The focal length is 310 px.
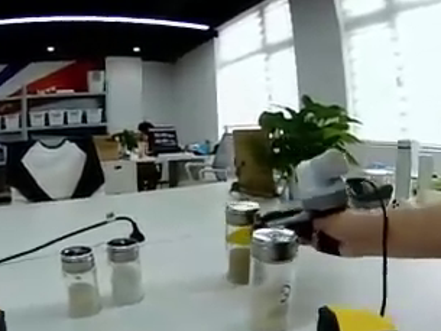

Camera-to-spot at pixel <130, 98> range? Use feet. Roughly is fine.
17 ft
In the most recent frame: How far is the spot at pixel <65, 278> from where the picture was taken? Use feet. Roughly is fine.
1 ft
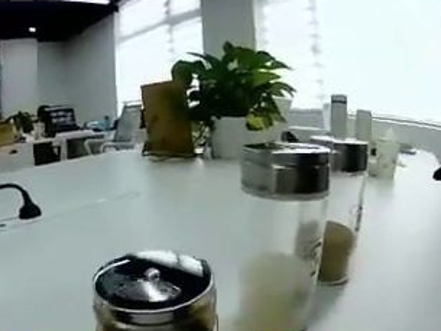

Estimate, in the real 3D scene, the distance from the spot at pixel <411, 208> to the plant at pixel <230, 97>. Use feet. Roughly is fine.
2 ft
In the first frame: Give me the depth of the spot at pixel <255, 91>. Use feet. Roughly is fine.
13 ft
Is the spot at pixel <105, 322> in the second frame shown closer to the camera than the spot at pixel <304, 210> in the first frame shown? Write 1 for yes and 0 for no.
1
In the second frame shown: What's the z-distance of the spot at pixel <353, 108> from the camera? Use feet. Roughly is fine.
7 ft
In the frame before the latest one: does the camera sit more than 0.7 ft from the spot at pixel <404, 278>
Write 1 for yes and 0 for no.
1
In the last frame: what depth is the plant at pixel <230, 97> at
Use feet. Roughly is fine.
3 ft
